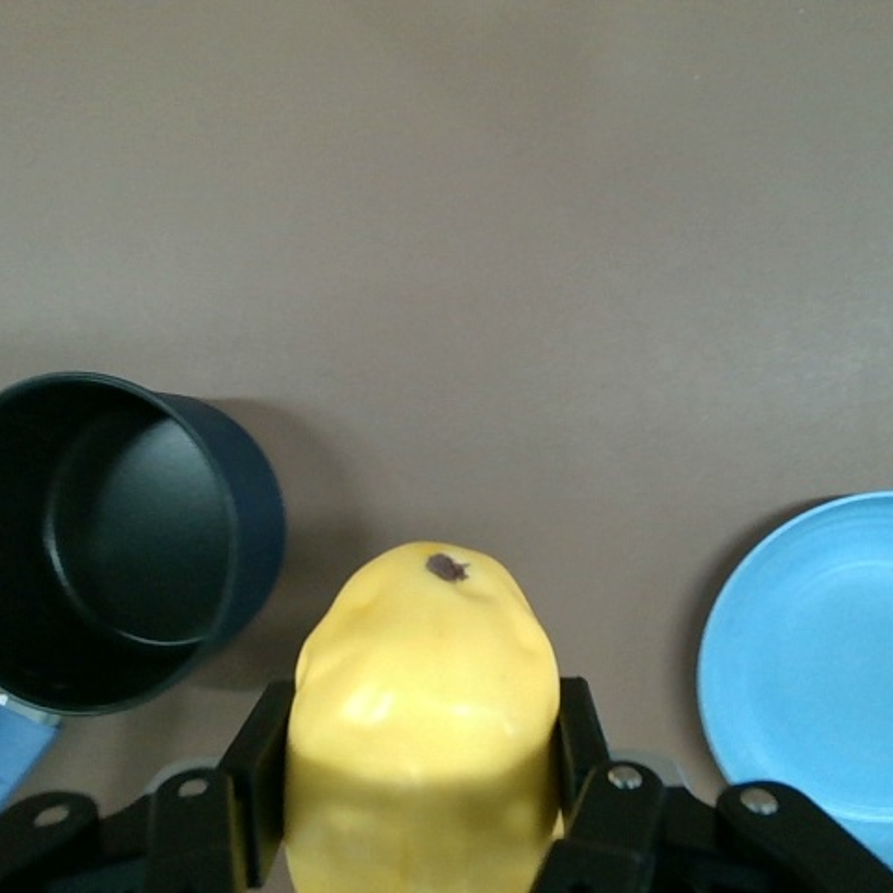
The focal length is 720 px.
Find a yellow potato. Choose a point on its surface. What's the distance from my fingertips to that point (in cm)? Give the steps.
Where the fingertips would meet: at (427, 711), depth ~ 16.4 cm
Yellow potato: at (426, 735), depth ~ 11.5 cm
Ahead = object depth - fingertip depth = 11.5 - 16.4 = -4.9 cm
Right of the fingertips ~ 0.3 cm
Down from the fingertips ~ -1.4 cm
Total distance = sqrt(ahead**2 + right**2 + down**2) = sqrt((-4.9)**2 + 0.3**2 + (-1.4)**2) = 5.1 cm
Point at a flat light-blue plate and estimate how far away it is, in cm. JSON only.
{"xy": [888, 674], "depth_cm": 38.5}
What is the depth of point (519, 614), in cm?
13.7
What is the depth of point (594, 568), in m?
0.411
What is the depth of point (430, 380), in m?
0.422
